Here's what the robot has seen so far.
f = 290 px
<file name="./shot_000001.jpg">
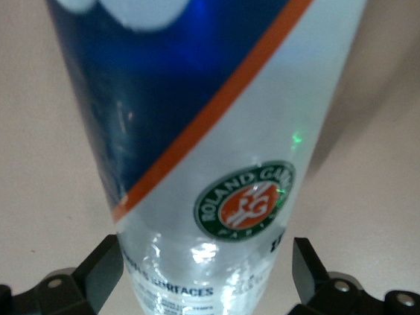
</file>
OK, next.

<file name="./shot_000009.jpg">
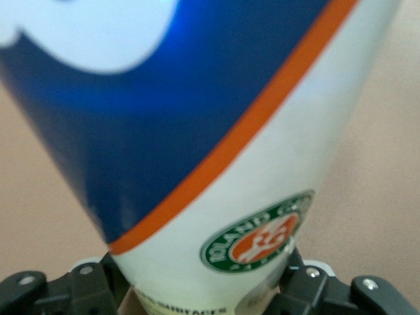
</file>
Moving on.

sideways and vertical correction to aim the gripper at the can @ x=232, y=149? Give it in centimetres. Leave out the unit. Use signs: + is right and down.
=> 1.2, -7.0
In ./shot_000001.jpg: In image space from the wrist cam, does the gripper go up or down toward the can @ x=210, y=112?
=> up
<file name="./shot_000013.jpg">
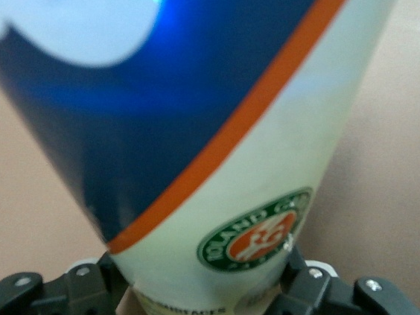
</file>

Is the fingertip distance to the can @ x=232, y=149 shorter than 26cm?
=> Yes.
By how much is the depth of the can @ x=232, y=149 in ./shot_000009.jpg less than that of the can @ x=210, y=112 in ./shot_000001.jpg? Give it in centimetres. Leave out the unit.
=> 2.9
